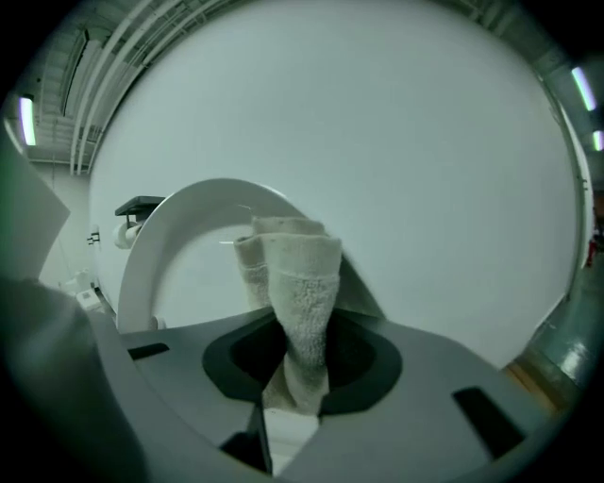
Checking: how far is the lid @ <174, 259> from my camera right now? 13.9 cm from the camera.
How far away from the viewer does the spot at <278, 308> sit? Depth: 8.7 cm.
Estimate depth: the spot at <267, 122>. I'd say 22.2 cm.
Compare the depth of the spot at <243, 250> and the spot at <274, 132>. Which is farther? My answer is the spot at <274, 132>.
How far off is the cloth @ <294, 302> from whoever took this picture? Roughly 8.3 cm from the viewpoint.
What's the distance to the spot at <414, 300> from the camera position? It's about 17.1 cm away.
